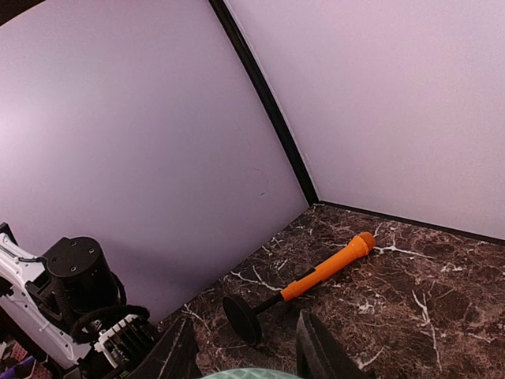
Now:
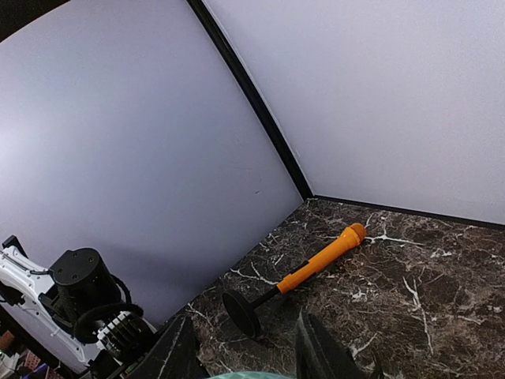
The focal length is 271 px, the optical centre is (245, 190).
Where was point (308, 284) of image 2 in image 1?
[313, 292]
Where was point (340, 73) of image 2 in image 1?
[359, 77]
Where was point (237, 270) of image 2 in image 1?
[238, 273]
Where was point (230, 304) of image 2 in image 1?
[230, 308]
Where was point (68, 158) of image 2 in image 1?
[69, 145]
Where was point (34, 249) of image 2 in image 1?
[25, 237]
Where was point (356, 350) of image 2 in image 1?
[362, 364]
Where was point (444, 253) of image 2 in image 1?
[455, 267]
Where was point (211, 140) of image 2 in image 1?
[220, 136]
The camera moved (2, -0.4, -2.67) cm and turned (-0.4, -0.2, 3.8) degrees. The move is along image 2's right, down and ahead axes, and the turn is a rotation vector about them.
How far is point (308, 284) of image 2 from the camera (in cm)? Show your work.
Same point in image 1: (313, 292)
Lens distortion: too large to triangulate
Depth ≈ 55.8 cm
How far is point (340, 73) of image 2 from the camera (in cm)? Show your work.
Same point in image 1: (359, 77)
Lens distortion: too large to triangulate
Depth ≈ 52.4 cm
